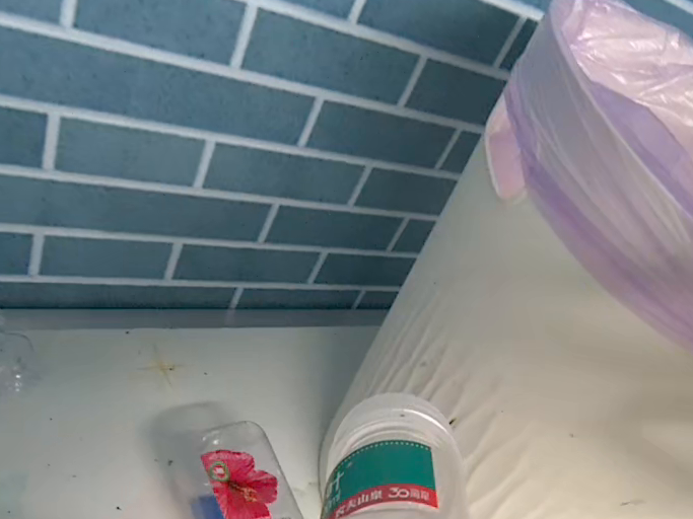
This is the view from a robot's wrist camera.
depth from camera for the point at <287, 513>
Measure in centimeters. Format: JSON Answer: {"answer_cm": 38.0}
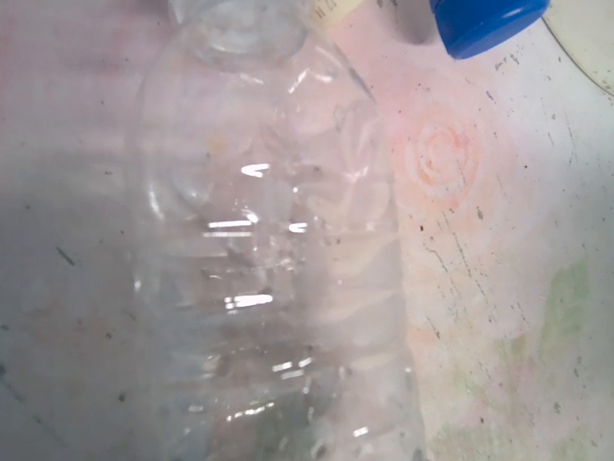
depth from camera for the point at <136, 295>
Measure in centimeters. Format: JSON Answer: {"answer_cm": 9.5}
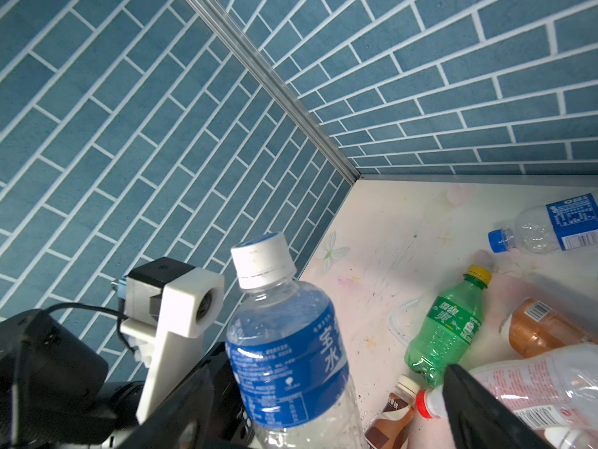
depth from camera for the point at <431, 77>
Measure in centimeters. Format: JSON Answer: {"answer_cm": 37.2}
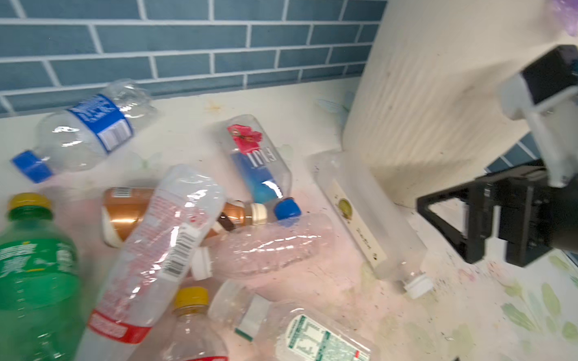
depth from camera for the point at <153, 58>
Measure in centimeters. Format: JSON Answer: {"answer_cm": 45.9}
